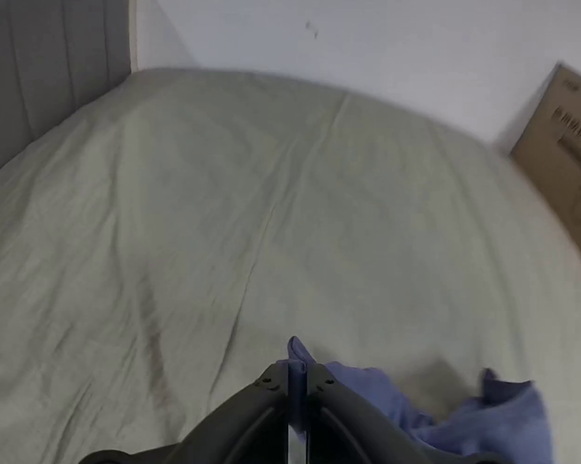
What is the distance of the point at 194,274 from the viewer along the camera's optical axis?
0.238 m

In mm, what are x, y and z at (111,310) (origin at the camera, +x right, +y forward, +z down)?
(-161, 195, 67)

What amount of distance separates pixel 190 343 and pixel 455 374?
0.252 m

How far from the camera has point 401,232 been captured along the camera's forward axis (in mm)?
330

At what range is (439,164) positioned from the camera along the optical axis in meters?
0.516

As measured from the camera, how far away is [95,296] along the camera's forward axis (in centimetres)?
20.0

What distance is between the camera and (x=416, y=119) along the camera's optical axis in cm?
72.7

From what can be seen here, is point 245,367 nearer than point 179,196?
Yes

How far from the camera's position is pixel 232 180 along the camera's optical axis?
342 mm

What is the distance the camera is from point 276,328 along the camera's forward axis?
216 millimetres

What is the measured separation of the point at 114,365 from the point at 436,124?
988 millimetres

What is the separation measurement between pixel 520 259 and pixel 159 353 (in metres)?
0.549

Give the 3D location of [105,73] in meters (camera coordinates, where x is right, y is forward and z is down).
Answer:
(-0.537, 0.565, -0.473)

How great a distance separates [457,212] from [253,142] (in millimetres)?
365

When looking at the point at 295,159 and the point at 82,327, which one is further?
the point at 295,159

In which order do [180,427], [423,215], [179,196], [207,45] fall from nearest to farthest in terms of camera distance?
1. [180,427]
2. [179,196]
3. [423,215]
4. [207,45]

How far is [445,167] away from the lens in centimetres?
51.6

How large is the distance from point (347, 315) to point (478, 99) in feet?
3.276

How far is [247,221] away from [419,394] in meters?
0.251

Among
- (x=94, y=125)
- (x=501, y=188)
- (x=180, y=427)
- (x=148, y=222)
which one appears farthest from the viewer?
(x=501, y=188)

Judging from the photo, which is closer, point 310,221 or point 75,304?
point 75,304

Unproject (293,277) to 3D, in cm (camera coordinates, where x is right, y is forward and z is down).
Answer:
(0.3, 25.5, 4.4)

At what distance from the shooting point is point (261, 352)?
199 mm
